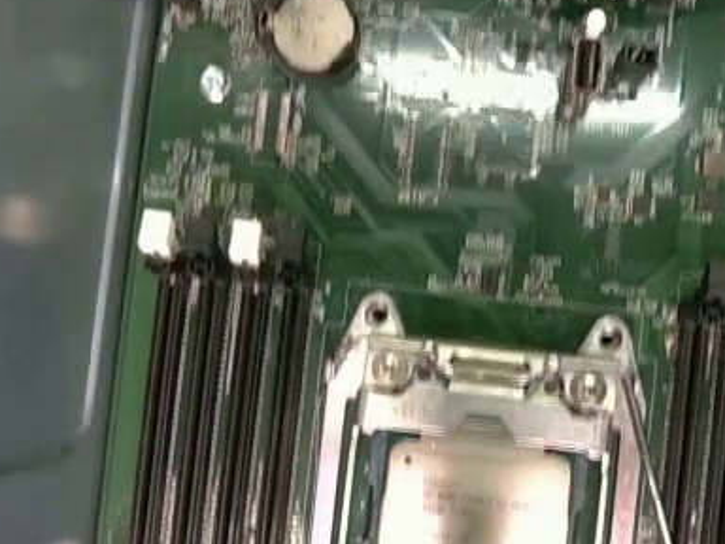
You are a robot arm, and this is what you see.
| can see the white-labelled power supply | no |
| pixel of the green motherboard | column 442, row 99 |
